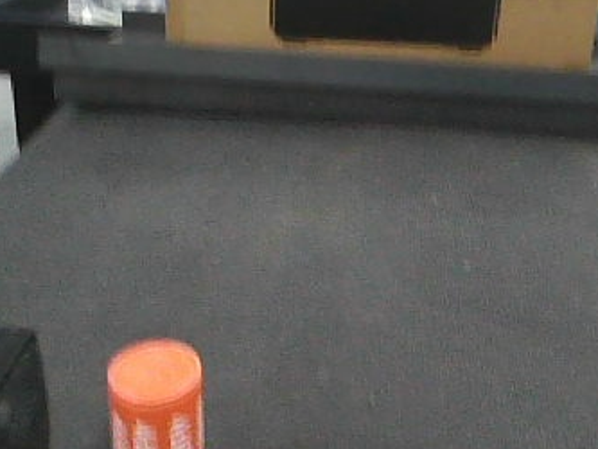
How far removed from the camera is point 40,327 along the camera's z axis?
2.101 ft

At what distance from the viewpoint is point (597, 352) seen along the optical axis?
61.9 cm

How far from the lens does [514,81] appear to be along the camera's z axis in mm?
924

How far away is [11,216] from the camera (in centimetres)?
78.8

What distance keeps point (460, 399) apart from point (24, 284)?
1.097 feet

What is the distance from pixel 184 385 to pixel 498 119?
23.40 inches

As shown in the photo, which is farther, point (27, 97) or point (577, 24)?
point (27, 97)

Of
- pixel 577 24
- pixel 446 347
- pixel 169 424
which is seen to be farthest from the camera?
pixel 577 24

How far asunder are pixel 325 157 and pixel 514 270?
25.2cm

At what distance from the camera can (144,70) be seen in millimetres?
963

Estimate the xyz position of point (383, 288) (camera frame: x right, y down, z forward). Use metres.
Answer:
(0.064, 0.048, 0.684)

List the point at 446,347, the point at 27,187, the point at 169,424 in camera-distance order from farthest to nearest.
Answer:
the point at 27,187 > the point at 446,347 > the point at 169,424

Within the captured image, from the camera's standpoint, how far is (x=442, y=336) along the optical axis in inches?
24.86

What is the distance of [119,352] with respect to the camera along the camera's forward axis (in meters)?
0.612

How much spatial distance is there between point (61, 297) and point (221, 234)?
142 mm

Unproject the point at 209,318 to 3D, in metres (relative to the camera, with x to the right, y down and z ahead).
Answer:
(-0.063, 0.066, 0.648)

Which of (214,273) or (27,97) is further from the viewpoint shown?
(27,97)

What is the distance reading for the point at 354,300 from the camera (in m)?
0.669

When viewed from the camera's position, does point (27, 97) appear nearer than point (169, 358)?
No

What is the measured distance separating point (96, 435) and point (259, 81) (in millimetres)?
502

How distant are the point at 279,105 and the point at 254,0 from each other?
0.383ft

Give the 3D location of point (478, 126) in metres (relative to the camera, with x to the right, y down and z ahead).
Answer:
(0.196, -0.106, 0.956)

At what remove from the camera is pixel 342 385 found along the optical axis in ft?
1.926
